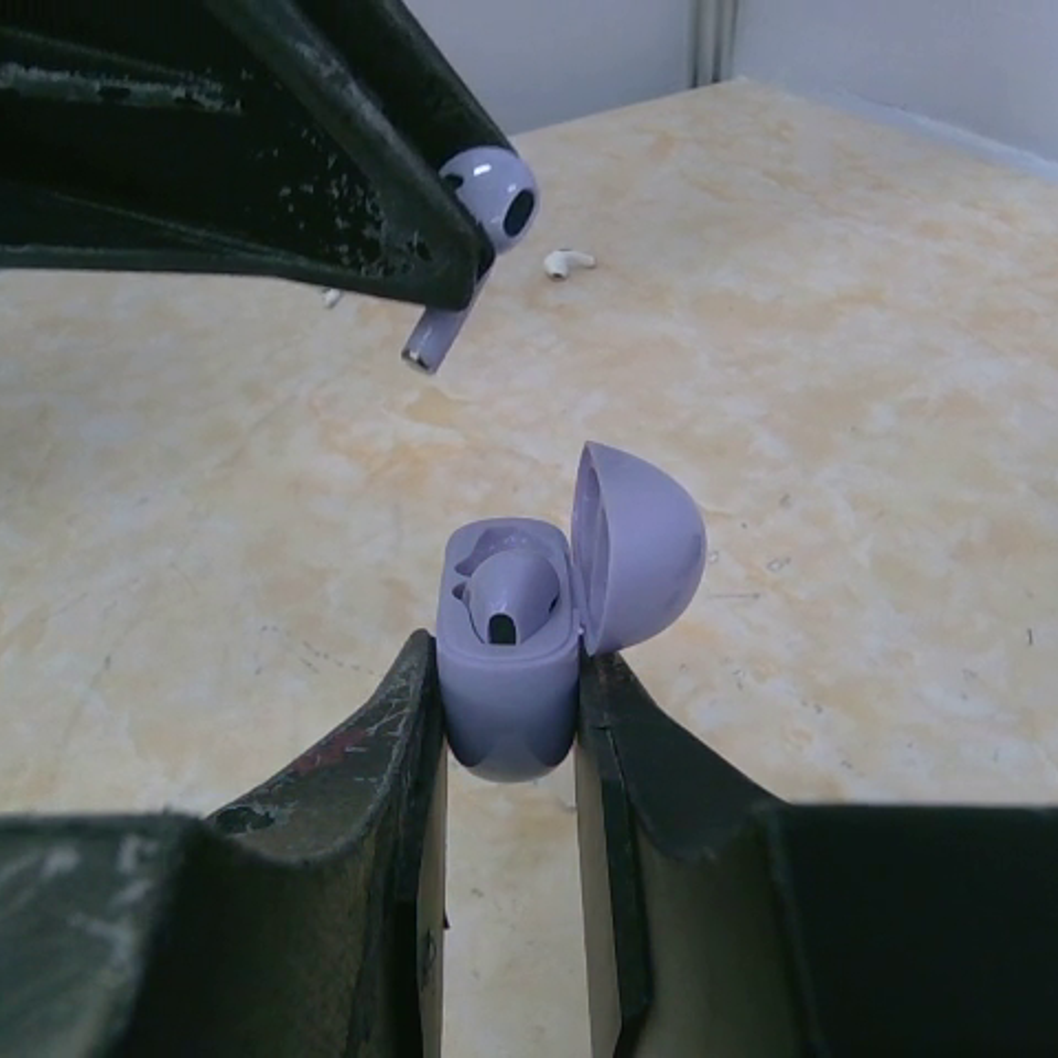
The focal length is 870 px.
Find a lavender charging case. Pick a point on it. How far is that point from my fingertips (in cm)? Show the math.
Where the fingertips would meet: at (529, 653), depth ≈ 14.9 cm
Lavender charging case: at (530, 596), depth ≈ 12.0 cm
Ahead = object depth − fingertip depth = 12.0 − 14.9 = -2.9 cm
Right of the fingertips ≈ 0.1 cm
Down from the fingertips ≈ -1.2 cm
Total distance = √(ahead² + right² + down²) = √((-2.9)² + 0.1² + (-1.2)²) = 3.1 cm
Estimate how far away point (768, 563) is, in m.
0.338
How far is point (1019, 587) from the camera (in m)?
0.320
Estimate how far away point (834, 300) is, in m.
0.482
